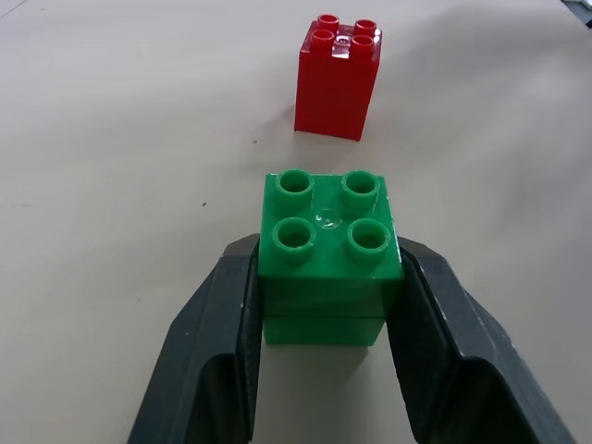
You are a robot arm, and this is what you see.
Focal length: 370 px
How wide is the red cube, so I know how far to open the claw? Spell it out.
Three centimetres.

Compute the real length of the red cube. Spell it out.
Five centimetres.

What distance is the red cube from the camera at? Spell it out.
Fifteen centimetres.

